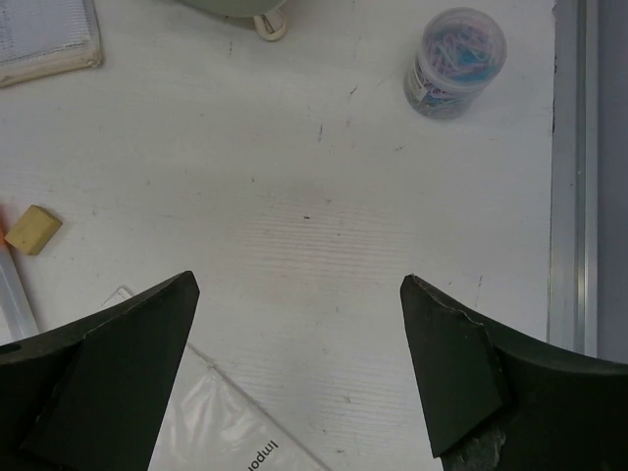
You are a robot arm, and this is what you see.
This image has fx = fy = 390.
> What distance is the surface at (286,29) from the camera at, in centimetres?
about 31.6 cm
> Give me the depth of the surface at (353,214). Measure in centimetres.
about 29.9 cm
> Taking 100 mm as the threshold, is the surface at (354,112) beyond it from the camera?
yes
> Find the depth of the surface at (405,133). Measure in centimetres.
about 30.7 cm
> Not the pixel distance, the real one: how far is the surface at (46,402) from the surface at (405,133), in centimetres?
about 29.2 cm
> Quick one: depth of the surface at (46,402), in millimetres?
about 67 mm
